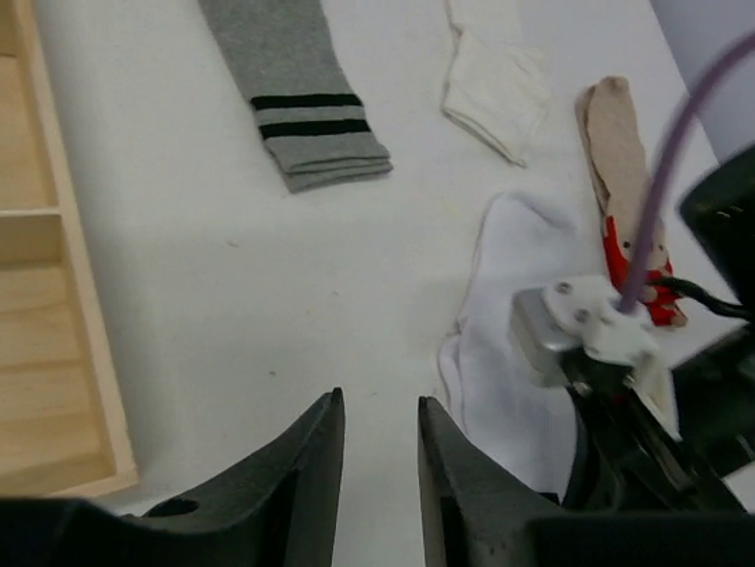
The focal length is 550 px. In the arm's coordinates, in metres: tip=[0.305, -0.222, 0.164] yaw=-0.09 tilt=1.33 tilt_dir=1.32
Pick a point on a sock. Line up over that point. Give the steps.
Sock: pixel (317, 134)
Where the gripper would land: (228, 478)
Gap right in the picture ≈ 0.021 m
Gap up in the picture ≈ 0.211 m
Picture right, in the arm's axes = (cos(yaw), sin(yaw)) = (cos(-0.09), sin(-0.09)) = (0.996, -0.090)
Picture up, in the arm's axes = (-sin(yaw), cos(yaw)) = (0.090, 0.996)
Move = gap right * picture right + gap up * picture up = 0.021 * (0.996, -0.090) + 0.211 * (0.090, 0.996) = (0.040, 0.208) m
Goal = tip + move = (0.305, -0.222) + (0.040, 0.208) = (0.345, -0.014) m
Length of the move = sqrt(0.040^2 + 0.208^2) = 0.212 m
Already lined up (within 0.02 m)? 0.212 >= 0.02, so no
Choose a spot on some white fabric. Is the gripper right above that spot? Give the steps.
White fabric: pixel (498, 94)
Where the gripper would land: (228, 478)
Gap right in the picture ≈ 0.171 m
Gap up in the picture ≈ 0.322 m
Picture right, in the arm's axes = (cos(yaw), sin(yaw)) = (cos(-0.09), sin(-0.09)) = (0.996, -0.090)
Picture up, in the arm's axes = (-sin(yaw), cos(yaw)) = (0.090, 0.996)
Move = gap right * picture right + gap up * picture up = 0.171 * (0.996, -0.090) + 0.322 * (0.090, 0.996) = (0.199, 0.305) m
Goal = tip + move = (0.305, -0.222) + (0.199, 0.305) = (0.504, 0.083) m
Length of the move = sqrt(0.199^2 + 0.305^2) = 0.364 m
Lined up (within 0.02 m)? 0.364 >= 0.02, so no
